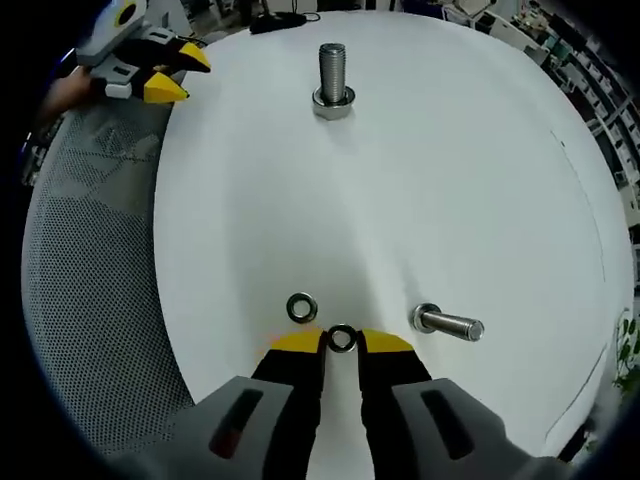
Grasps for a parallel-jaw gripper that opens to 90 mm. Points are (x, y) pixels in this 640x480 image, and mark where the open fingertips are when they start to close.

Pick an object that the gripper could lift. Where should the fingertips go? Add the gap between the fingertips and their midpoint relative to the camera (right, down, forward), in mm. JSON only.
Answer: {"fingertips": [[436, 351], [454, 295]], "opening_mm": 32, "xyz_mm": [60, 45, 95]}

